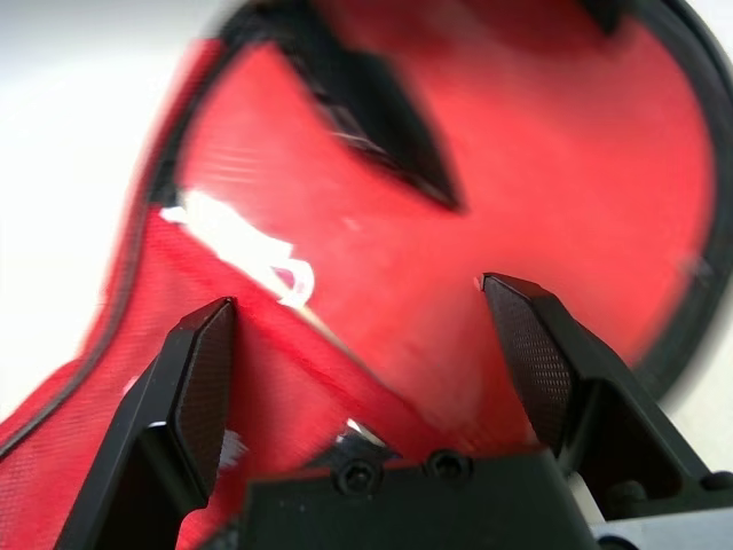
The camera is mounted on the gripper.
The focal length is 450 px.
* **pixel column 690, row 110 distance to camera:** 6.4 inches
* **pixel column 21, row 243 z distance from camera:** 5.7 inches
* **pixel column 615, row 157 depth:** 6.2 inches
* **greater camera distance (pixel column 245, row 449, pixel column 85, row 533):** Pixel column 245, row 449
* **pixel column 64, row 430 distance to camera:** 5.1 inches
